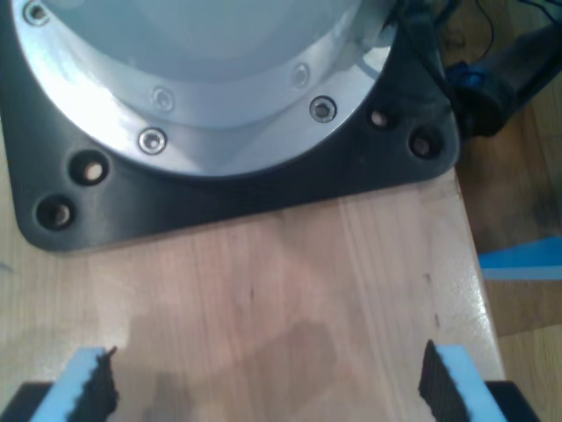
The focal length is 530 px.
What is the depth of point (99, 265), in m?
0.177
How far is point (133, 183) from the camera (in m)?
0.177
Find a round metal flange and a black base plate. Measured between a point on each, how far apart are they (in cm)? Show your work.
Round metal flange: at (256, 135), depth ≈ 16.8 cm
Black base plate: at (137, 201), depth ≈ 17.6 cm
Offset in the image plane ≈ 4.5 cm
Depth offset = 17.6 − 16.8 = 0.8 cm
Distance = √(offset in the image plane² + depth offset²) = √(4.5² + 0.8²) = 4.6 cm
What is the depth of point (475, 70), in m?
0.187
